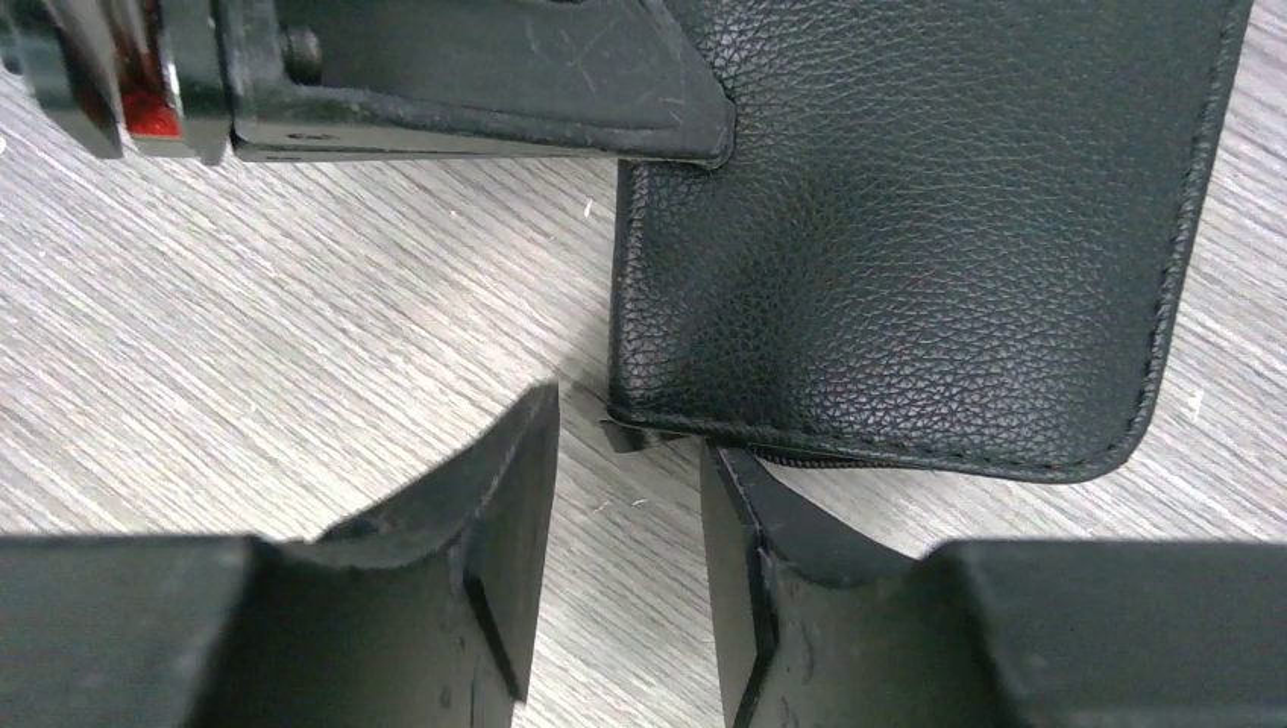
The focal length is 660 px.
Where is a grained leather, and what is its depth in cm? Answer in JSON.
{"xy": [896, 288], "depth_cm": 12.5}
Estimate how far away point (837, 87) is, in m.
0.123
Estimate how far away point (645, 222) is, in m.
0.134
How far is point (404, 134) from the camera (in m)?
0.080
